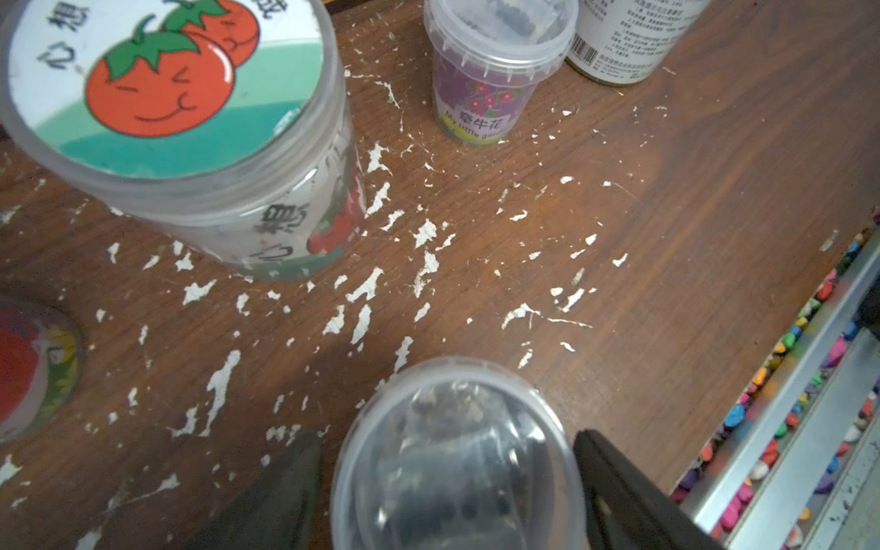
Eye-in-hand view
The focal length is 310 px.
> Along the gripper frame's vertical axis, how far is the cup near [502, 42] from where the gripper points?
It's 0.110 meters up.
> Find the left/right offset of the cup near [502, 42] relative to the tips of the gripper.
For the cup near [502, 42]: 0.025 meters right.
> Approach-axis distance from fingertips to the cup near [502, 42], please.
Approximately 0.095 meters.
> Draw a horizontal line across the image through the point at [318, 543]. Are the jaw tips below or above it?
The jaw tips appear above the point at [318, 543] in the image.
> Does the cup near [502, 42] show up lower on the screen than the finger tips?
No.
